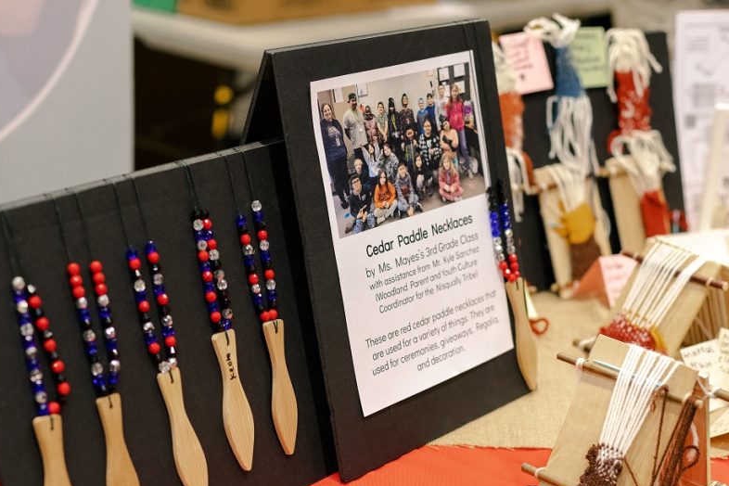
How far is the photograph of children from where the picture was taken? In centimetres, please.
Answer: Relative to the camera, the photograph of children sits at a depth of 121.9 cm.
How far is the wooden craft stick located at column 614, row 371 to the printed information card located at column 410, row 225? In centimetres, please.
Answer: Going straight from the wooden craft stick located at column 614, row 371 to the printed information card located at column 410, row 225 covers 21.2 cm.
The printed information card located at column 410, row 225 vs the spot at column 93, row 206, which is nearer the lens?
Answer: For the printed information card located at column 410, row 225 versus the spot at column 93, row 206, closer to the camera is the spot at column 93, row 206.
Tell me which of the spot at column 96, row 310 and the spot at column 446, row 323 sits nearer to the lens.
Answer: Weighing the spot at column 96, row 310 against the spot at column 446, row 323 for camera distance, the nearer is the spot at column 96, row 310.
Distance of the wooden craft stick located at column 614, row 371 from the lens? In centimetres, please.
Answer: The depth of the wooden craft stick located at column 614, row 371 is 115.3 cm.
depth from camera for the spot at column 362, row 156
In centimetres, please.
Answer: The image puts the spot at column 362, row 156 at a depth of 119.2 cm.
